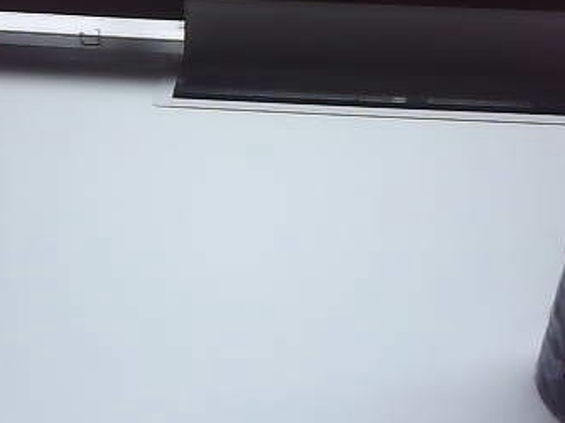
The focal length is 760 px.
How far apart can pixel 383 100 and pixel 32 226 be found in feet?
1.004

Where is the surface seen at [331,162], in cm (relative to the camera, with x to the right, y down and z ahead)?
(3.3, -3.3, 51.5)

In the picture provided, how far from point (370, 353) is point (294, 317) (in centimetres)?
4.1

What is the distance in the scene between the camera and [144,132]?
537 mm

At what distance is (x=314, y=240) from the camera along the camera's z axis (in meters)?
0.427

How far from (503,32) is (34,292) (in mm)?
458

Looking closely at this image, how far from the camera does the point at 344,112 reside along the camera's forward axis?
594 mm

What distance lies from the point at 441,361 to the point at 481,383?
0.020m

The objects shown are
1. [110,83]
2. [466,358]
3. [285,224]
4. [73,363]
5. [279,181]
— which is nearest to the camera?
[73,363]

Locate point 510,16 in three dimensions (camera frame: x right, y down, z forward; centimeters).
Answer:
(18.6, -16.1, 64.8)

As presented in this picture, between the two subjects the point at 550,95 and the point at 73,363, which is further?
the point at 550,95

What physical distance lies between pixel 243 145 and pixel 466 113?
0.187m

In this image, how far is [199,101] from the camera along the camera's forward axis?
59.0 cm

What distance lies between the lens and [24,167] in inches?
18.84

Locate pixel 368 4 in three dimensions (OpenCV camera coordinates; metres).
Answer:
(0.071, -0.172, 0.644)

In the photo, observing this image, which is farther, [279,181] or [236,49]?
[236,49]

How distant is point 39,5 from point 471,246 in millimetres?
444

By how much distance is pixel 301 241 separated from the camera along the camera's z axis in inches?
16.72

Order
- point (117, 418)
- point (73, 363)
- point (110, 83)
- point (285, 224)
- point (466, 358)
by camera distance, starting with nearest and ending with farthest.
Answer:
1. point (117, 418)
2. point (73, 363)
3. point (466, 358)
4. point (285, 224)
5. point (110, 83)

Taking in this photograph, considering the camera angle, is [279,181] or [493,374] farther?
[279,181]

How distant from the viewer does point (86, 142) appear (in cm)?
51.7

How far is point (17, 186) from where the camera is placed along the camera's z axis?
0.458m

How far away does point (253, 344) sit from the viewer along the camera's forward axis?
346mm
